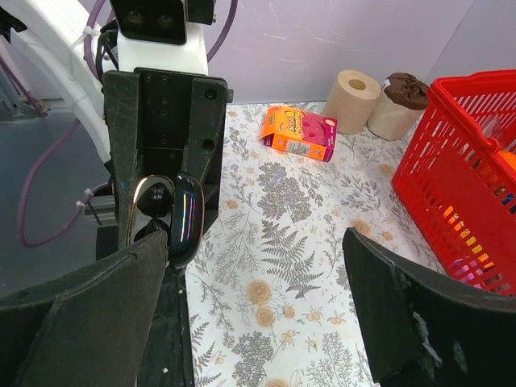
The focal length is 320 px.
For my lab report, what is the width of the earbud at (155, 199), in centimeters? Around 1.8 centimeters across.
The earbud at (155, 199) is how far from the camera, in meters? Somewhere near 0.171 meters.
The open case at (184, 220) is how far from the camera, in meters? Somewhere near 0.160 meters.
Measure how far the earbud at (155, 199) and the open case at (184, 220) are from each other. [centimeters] I get 2.3 centimeters.
